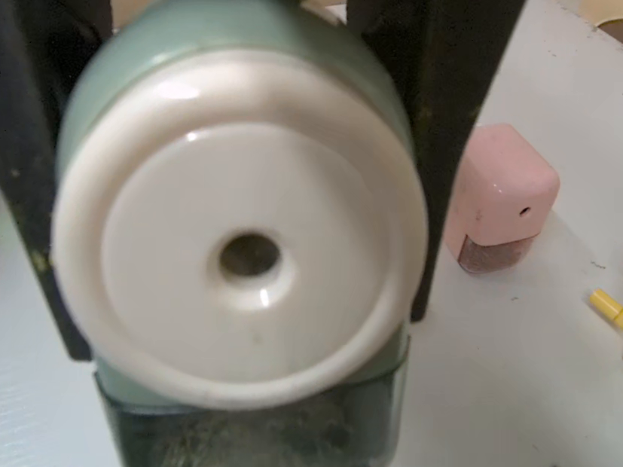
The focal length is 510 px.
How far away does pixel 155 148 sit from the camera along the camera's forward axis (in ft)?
0.21

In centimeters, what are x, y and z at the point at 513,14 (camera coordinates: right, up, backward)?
(3.2, 3.2, -8.0)

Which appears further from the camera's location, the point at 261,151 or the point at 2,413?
the point at 2,413

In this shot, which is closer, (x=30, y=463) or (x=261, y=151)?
(x=261, y=151)

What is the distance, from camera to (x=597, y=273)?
374 millimetres

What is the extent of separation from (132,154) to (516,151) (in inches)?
12.35

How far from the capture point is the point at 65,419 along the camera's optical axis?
280mm

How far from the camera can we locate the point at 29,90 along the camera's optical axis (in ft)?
0.25

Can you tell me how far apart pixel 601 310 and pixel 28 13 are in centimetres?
37.3

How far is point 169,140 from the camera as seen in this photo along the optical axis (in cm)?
6.4

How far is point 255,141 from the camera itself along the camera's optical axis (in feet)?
0.21

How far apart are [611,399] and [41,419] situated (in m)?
0.33

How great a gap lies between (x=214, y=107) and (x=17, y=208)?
47 mm

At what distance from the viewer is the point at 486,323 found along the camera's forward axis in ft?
1.11

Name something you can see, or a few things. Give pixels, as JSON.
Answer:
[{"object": "green sharpener", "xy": [235, 248]}, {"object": "shavings", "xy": [203, 459]}]

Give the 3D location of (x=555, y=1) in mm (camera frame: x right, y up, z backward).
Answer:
(347, 309, -714)

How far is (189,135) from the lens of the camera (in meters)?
0.06
